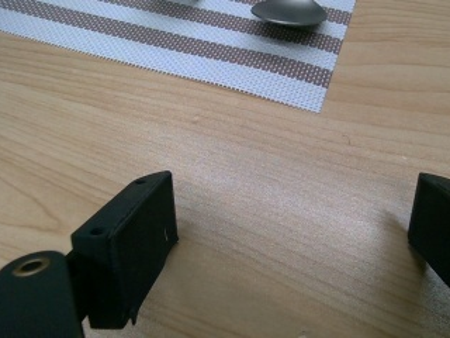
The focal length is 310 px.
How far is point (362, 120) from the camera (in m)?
0.126
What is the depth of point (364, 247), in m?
0.101
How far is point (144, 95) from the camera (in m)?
0.133
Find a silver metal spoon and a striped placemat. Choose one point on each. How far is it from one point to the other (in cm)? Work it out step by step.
Silver metal spoon: at (301, 14), depth ≈ 14.8 cm
Striped placemat: at (200, 40), depth ≈ 14.9 cm
Difference in the image plane ≈ 5.1 cm
Depth difference = 14.9 - 14.8 = 0.1 cm
Distance = √(difference in the image plane² + depth difference²) = √(5.1² + 0.1²) = 5.1 cm
